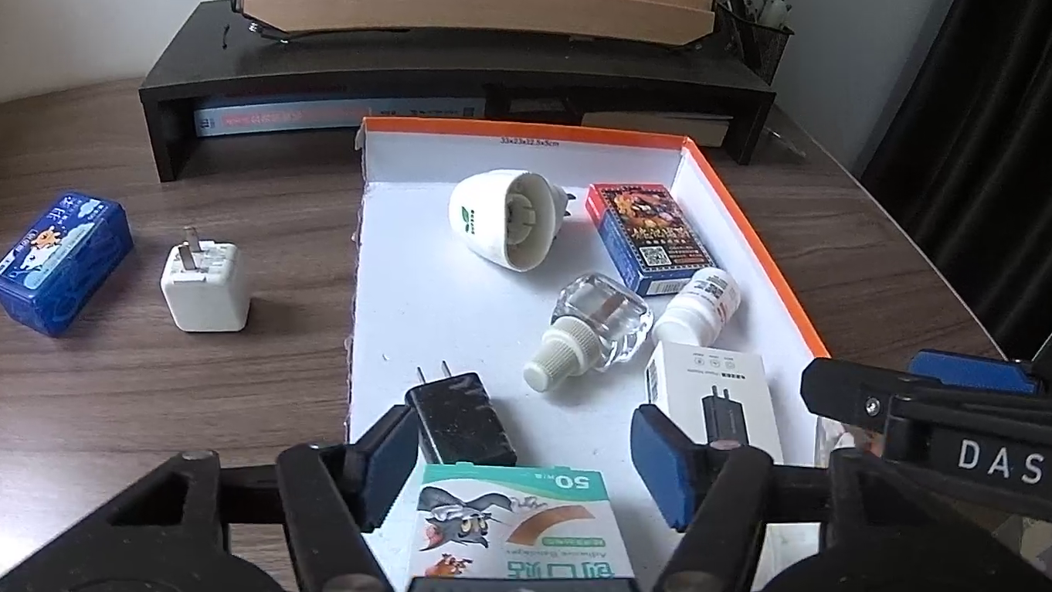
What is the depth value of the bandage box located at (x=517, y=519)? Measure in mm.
I'd say 181 millimeters.

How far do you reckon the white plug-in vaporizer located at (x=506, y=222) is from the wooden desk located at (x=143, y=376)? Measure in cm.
About 20.6 centimeters.

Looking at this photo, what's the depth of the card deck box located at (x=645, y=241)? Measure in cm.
Its depth is about 34.5 centimeters.

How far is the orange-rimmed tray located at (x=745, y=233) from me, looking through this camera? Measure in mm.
Maybe 329 millimeters.

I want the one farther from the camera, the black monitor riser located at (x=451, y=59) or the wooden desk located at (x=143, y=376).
I think the black monitor riser.

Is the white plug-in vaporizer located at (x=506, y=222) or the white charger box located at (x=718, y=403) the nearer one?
The white charger box is closer to the camera.

